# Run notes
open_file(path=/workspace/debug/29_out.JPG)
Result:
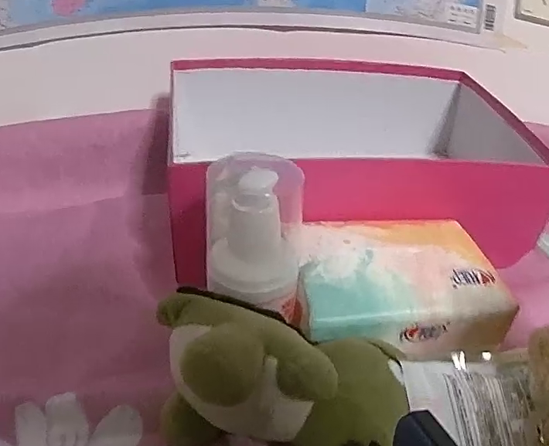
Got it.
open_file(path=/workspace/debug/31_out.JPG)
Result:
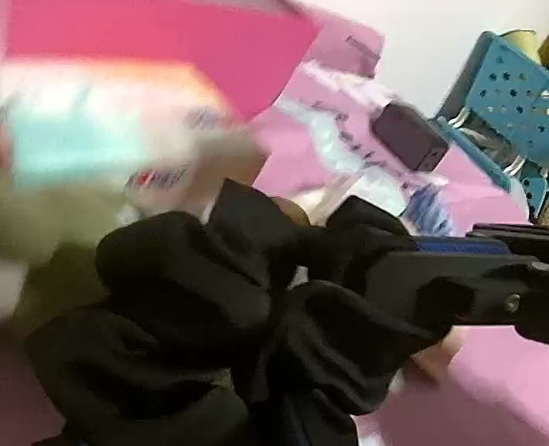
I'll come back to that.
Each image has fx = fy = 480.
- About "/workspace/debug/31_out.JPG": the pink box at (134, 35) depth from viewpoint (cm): 23.1
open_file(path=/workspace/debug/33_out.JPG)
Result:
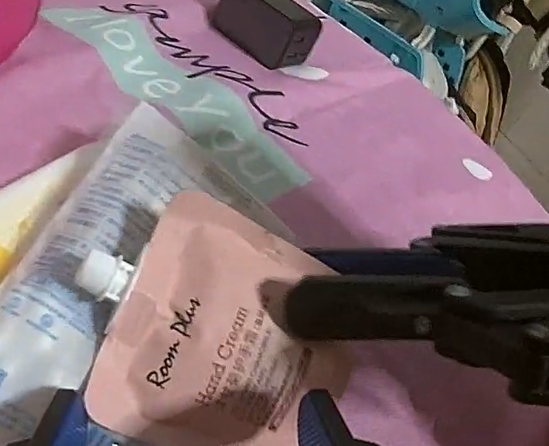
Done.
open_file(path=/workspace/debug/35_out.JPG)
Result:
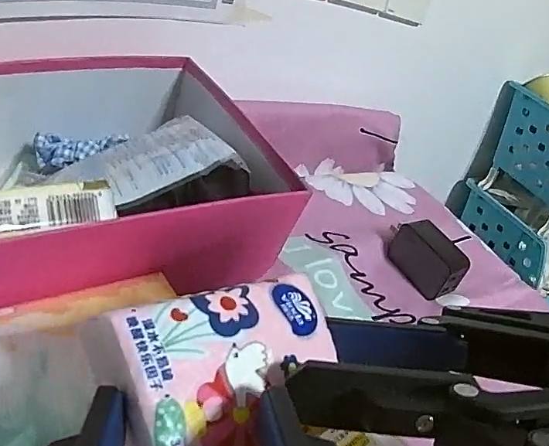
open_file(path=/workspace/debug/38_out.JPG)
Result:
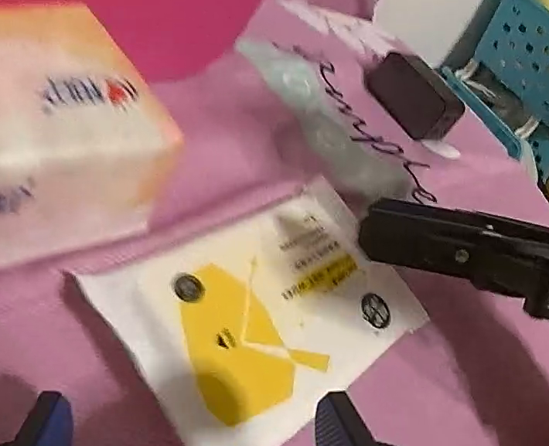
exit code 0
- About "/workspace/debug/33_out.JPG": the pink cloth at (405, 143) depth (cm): 33.0
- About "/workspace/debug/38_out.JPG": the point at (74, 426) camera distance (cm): 11.6
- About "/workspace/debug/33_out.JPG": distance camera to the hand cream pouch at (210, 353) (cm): 12.8
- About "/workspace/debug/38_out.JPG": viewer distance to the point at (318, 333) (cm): 16.9
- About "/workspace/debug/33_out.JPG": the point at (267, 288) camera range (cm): 14.0
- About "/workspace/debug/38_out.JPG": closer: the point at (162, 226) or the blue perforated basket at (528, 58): point at (162, 226)
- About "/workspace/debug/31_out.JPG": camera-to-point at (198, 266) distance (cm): 10.3
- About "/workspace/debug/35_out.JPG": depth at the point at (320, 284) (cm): 35.8
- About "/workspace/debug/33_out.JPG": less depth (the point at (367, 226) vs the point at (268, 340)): point at (268, 340)
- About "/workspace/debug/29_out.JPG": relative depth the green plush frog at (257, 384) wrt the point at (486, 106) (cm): -23.3
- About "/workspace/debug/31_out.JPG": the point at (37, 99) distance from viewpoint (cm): 17.2
